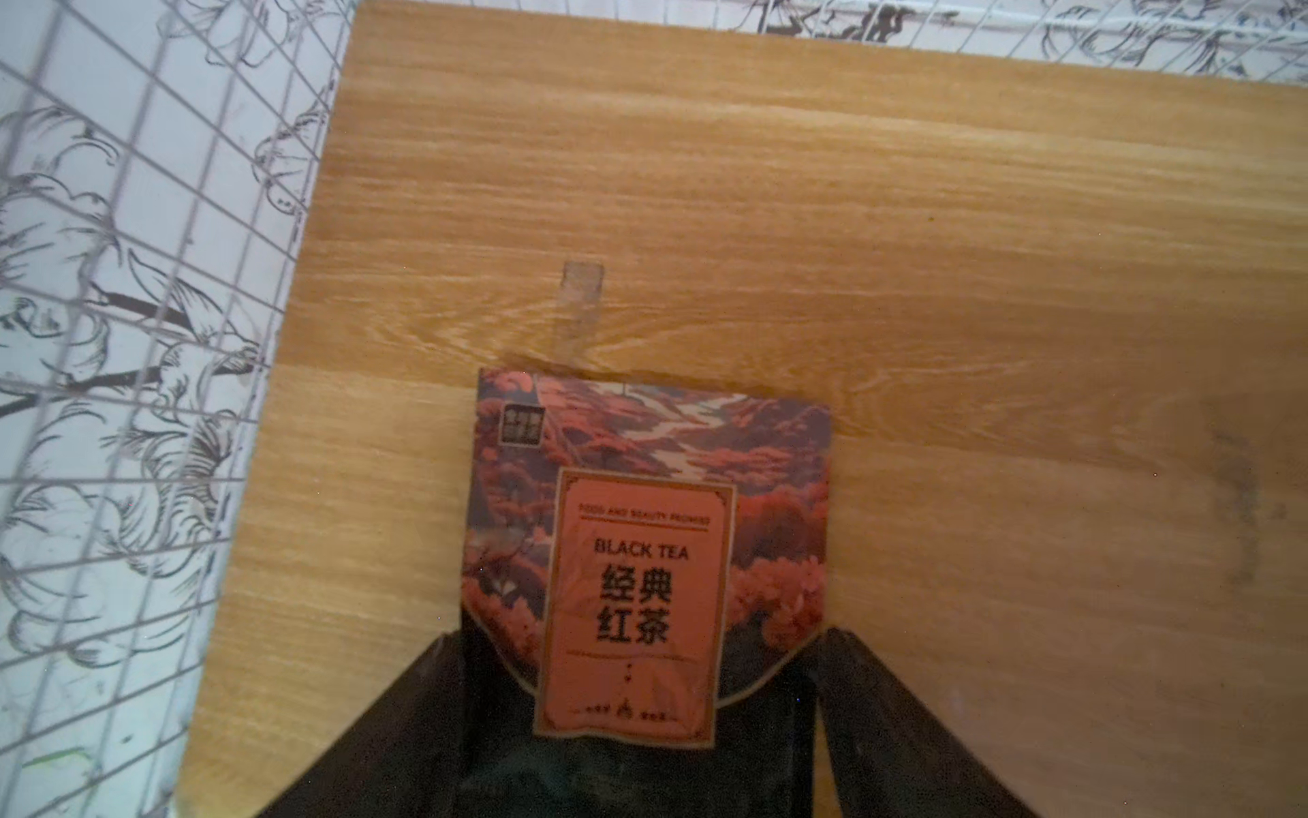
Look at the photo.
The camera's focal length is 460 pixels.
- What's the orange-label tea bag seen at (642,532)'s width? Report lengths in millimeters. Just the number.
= 37
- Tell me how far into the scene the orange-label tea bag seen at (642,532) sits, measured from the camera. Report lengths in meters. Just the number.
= 0.098
